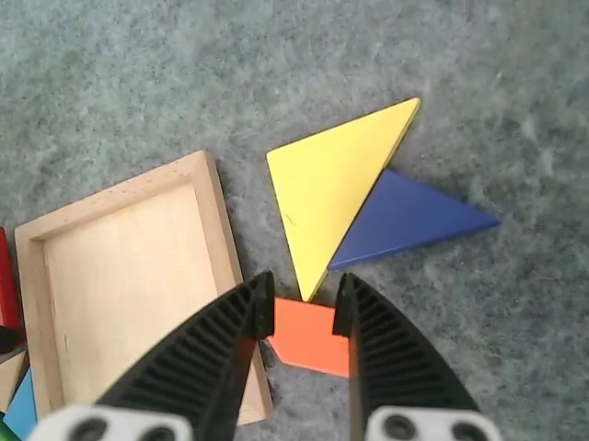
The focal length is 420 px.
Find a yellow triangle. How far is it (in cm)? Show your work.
Position in the image: (324, 174)
Opposite edges: (273, 151), (363, 201)
Apparent size = sqrt((363 - 273)^2 + (201 - 151)^2) = 103 px
Actual size ≈ 4.7 cm
Depth = focal length * actual size / apparent size = 420 * 4.7 / 103 = 19.2 cm
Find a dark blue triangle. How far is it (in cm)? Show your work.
Position in the image: (403, 215)
Opposite edges: (394, 172), (414, 247)
Apparent size = sqrt((414 - 394)^2 + (247 - 172)^2) = 78 px
Actual size ≈ 3.1 cm
Depth = focal length * actual size / apparent size = 420 * 3.1 / 78 = 16.7 cm
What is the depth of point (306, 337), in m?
0.170
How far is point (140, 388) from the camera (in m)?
0.083
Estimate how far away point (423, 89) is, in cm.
17.7
